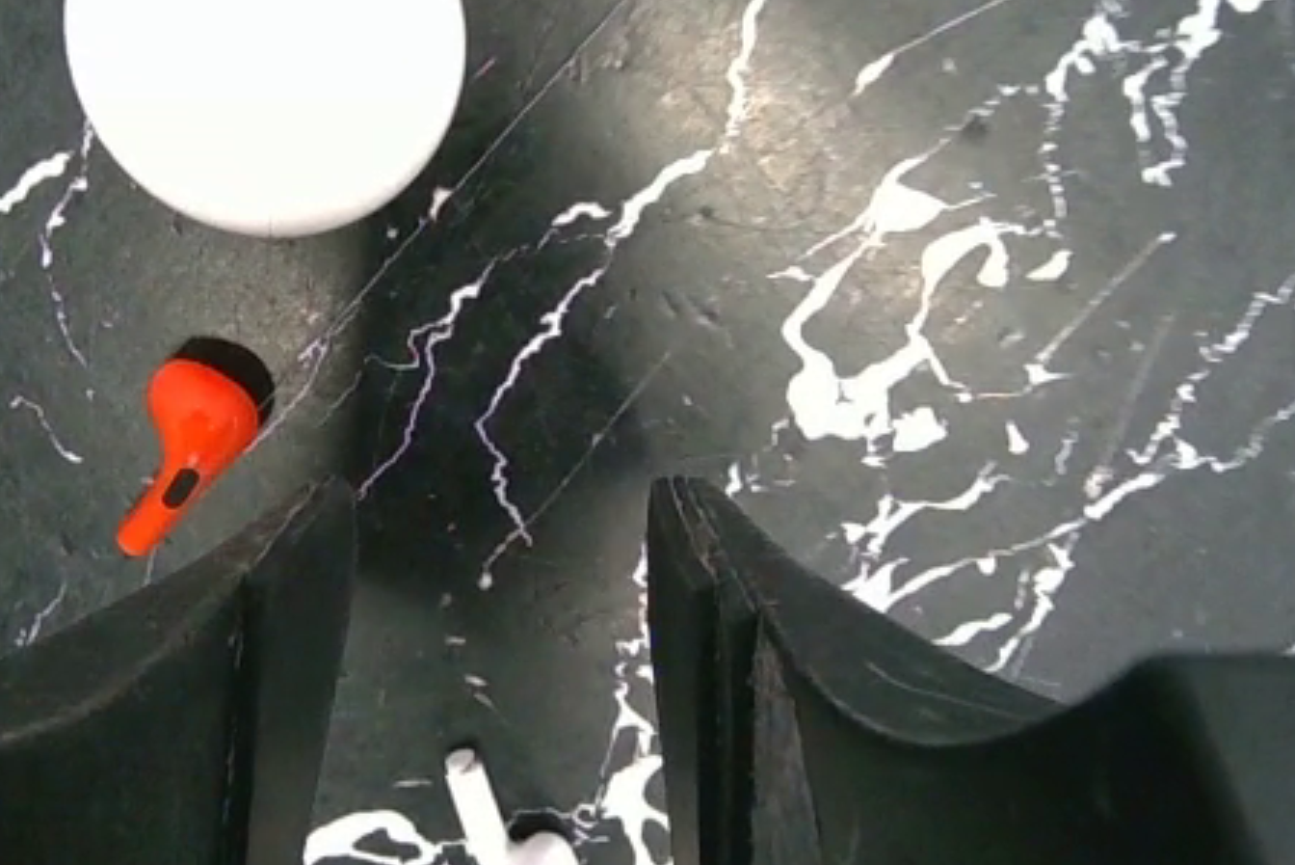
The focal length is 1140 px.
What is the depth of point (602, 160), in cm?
16.0
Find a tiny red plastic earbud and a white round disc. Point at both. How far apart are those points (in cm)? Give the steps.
Tiny red plastic earbud: pixel (206, 394), depth ≈ 16.1 cm
White round disc: pixel (264, 41), depth ≈ 14.0 cm
Difference in the image plane ≈ 4.6 cm
Depth difference = 16.1 - 14.0 = 2.1 cm
Distance = sqrt(difference in the image plane^2 + depth difference^2) = sqrt(4.6^2 + 2.1^2) = 5.1 cm
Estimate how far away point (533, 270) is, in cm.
16.5
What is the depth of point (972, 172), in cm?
16.2
